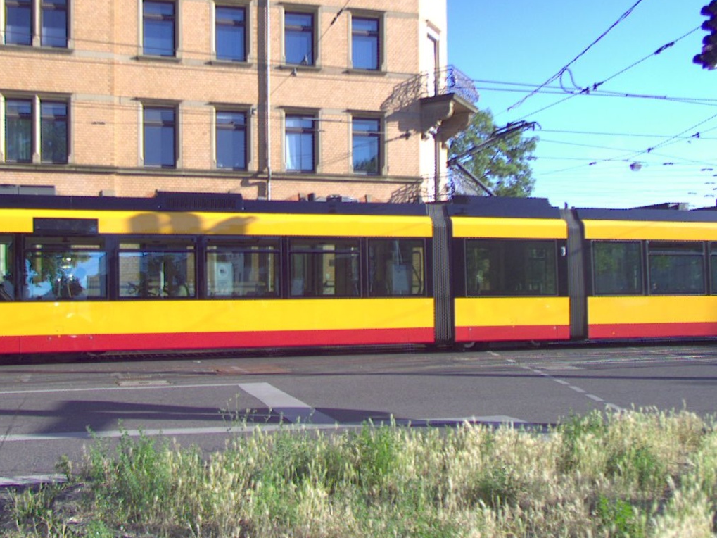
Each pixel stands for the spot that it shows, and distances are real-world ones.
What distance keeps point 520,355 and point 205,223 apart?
23.7ft

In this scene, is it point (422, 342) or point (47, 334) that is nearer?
point (47, 334)

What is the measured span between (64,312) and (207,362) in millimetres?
2945

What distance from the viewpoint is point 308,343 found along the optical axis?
579 inches

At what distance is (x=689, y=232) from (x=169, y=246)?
12504 millimetres

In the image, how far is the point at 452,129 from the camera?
26.9 m

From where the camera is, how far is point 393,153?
2457cm

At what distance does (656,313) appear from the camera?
1820 centimetres

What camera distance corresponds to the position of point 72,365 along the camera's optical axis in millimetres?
12663

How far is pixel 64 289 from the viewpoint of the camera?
42.0 ft

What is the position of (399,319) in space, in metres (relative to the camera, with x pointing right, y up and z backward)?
(0.82, -1.06, -15.56)

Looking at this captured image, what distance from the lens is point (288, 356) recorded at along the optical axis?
1514 centimetres

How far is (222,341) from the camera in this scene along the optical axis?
45.9 ft

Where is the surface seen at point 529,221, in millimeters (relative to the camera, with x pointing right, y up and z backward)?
(3763, 1047, -16952)

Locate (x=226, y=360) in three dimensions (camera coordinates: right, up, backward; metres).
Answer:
(-2.65, -1.80, -13.88)

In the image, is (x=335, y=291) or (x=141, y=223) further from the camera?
(x=335, y=291)

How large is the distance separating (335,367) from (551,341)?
271 inches

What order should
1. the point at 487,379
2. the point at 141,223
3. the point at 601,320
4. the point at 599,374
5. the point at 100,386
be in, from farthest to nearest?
the point at 601,320
the point at 141,223
the point at 599,374
the point at 487,379
the point at 100,386

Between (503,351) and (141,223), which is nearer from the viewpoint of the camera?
(141,223)

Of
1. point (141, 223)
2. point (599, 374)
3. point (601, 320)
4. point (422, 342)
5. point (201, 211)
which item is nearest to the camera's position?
point (599, 374)

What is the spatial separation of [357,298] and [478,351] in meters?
3.18

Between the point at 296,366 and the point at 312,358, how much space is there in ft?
5.55

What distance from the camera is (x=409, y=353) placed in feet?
52.3
